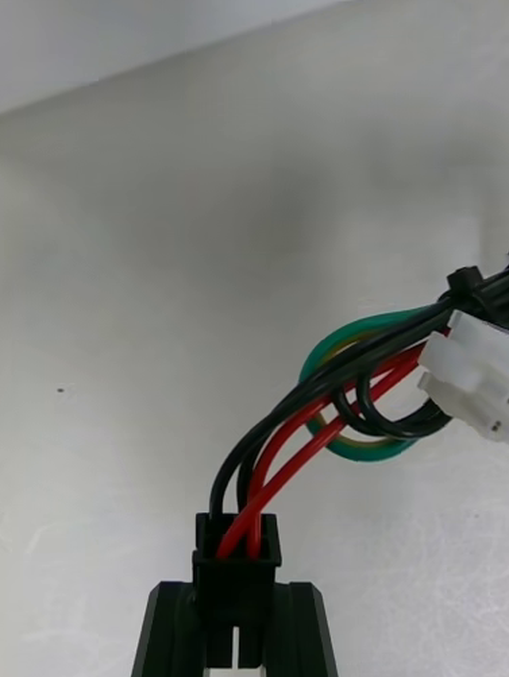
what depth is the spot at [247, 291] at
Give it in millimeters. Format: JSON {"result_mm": 188}
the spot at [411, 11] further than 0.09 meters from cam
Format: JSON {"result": true}
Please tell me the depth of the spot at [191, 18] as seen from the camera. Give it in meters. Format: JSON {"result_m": 0.171}
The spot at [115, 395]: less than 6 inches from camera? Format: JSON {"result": false}
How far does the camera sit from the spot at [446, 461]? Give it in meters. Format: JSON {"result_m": 0.179}
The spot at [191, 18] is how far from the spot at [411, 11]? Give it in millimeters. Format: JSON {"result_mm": 73}
